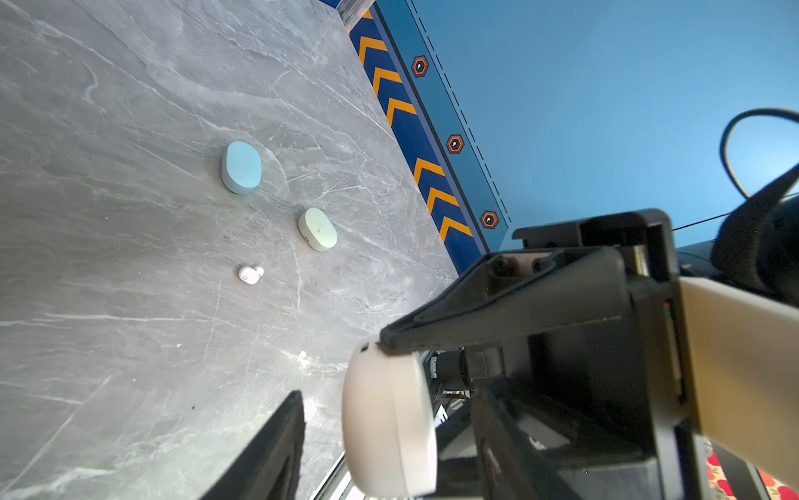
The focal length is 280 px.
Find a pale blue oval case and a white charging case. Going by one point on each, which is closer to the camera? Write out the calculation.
Pale blue oval case: at (242, 158), depth ≈ 33.7 cm
White charging case: at (317, 230), depth ≈ 38.7 cm
Depths: 33.7 < 38.7
Closer: pale blue oval case
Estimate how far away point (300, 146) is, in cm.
44.8
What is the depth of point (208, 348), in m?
0.27
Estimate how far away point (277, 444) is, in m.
0.07
